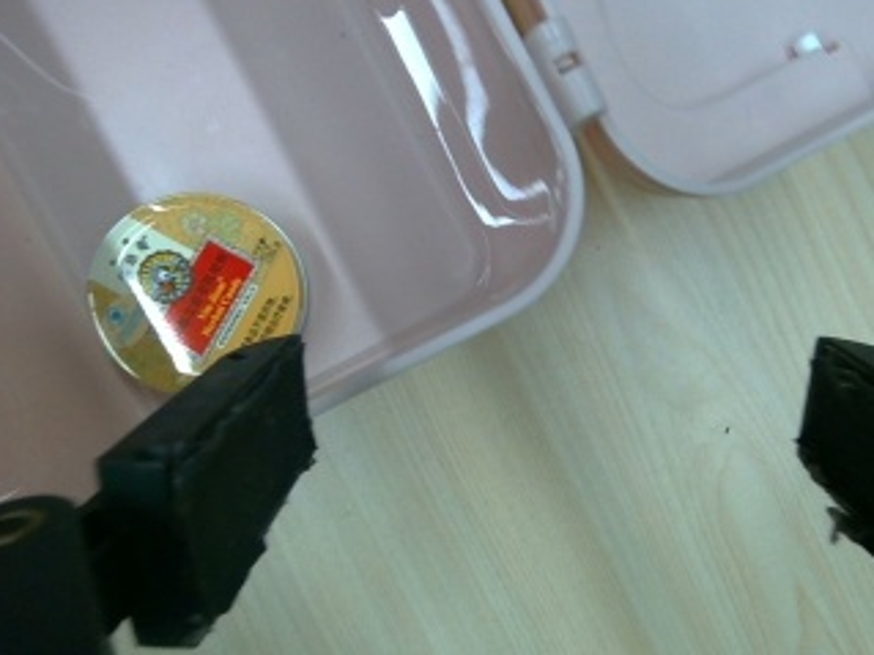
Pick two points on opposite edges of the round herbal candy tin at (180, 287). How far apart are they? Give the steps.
Actual size ≈ 7.0 cm
Edges: (97, 328), (284, 237)
Size in the image = √((284 − 97)² + (328 − 237)²) = 208 px
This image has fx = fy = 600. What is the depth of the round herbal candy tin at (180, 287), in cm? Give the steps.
Depth = focal length × actual size ÷ size in the image = 600 × 7.0 ÷ 208 = 20.2 cm
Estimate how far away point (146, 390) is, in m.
0.225
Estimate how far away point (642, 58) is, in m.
0.147
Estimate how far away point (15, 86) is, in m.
0.218
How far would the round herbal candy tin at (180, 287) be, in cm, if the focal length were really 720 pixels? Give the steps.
Depth = focal length × actual size ÷ size in the image = 720 × 7.0 ÷ 208 = 24.2 cm
